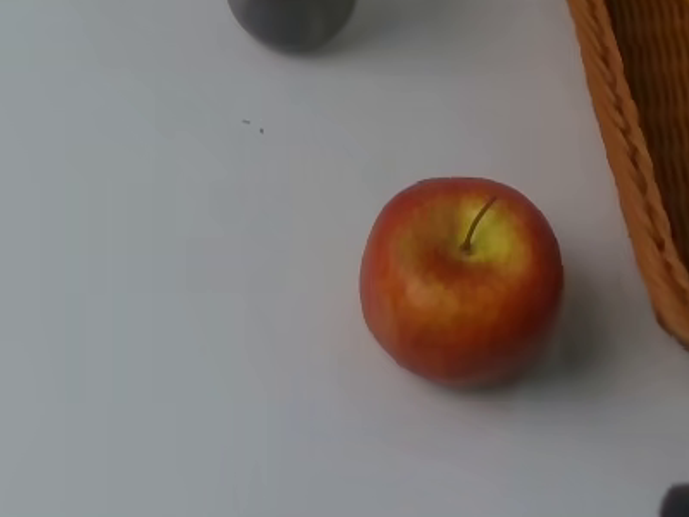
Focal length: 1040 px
<question>Can you see a red apple?</question>
<answer>Yes</answer>
<question>Give the pixel coordinates of the wicker basket. It may not be in the frame, in which case answer skip.</question>
<answer>(614, 95)</answer>
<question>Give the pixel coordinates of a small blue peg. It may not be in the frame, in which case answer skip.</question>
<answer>skip</answer>
<question>How far does the point at (352, 467) lie from the point of view of this shot?</question>
<answer>Maybe 412 mm.</answer>
<question>Say whether the point at (266, 276) is located less than 200 mm from the camera that shot this.</question>
<answer>No</answer>
